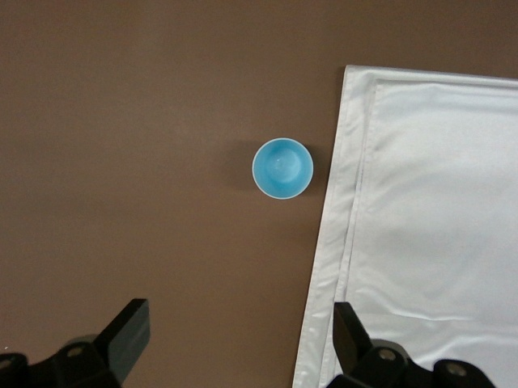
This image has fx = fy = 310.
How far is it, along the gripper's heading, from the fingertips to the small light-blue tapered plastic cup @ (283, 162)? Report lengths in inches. 12.4 inches or so.
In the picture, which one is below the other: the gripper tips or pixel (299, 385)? In the picture, pixel (299, 385) is below the gripper tips.
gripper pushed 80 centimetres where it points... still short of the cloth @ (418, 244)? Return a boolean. False
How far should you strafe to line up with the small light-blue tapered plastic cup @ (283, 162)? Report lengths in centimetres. 4.3 centimetres to the right, more or less.
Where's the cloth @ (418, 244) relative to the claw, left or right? Right for the cloth @ (418, 244).
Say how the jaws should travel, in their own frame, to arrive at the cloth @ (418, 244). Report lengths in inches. You'd move 9.7 inches to the right, 1.4 inches down and 12.1 inches forward.
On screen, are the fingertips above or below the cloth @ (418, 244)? The fingertips appear below the cloth @ (418, 244) in the picture.
